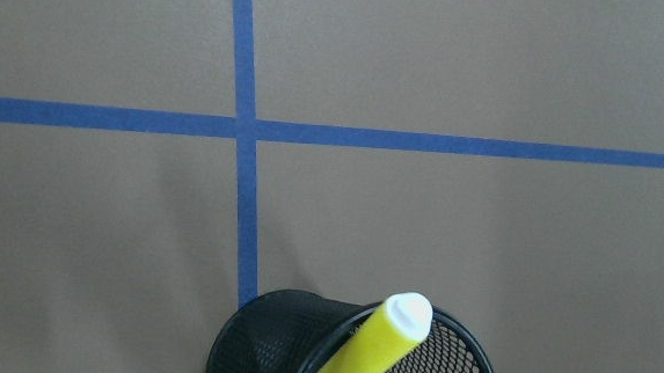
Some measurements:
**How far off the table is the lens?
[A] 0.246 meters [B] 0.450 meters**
[A] 0.246 meters

